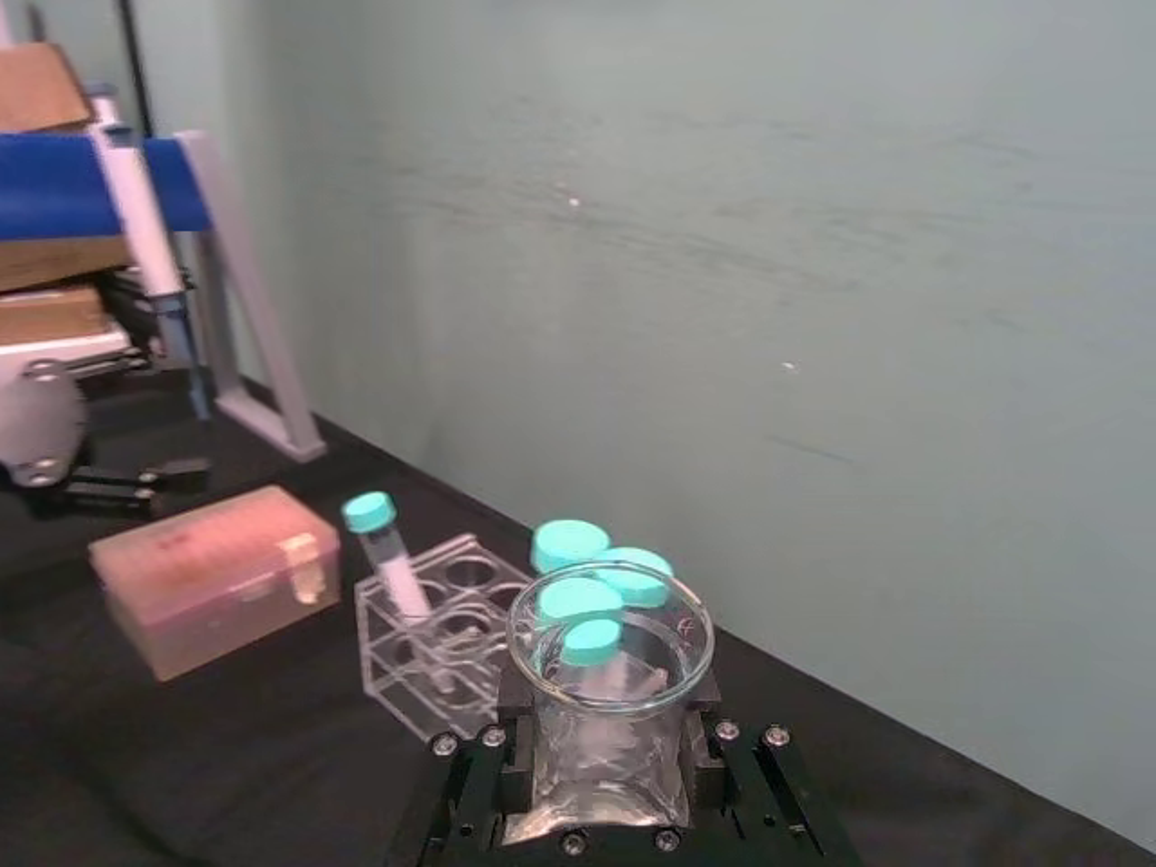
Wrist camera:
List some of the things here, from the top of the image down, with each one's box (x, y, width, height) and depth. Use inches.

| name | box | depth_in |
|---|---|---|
| brown cardboard box | [0, 237, 132, 56] | 62.6 |
| brown cardboard box | [0, 285, 107, 60] | 62.7 |
| pink pipette tip box | [90, 486, 250, 195] | 15.4 |
| tube with teal cap | [343, 491, 89, 134] | 13.4 |

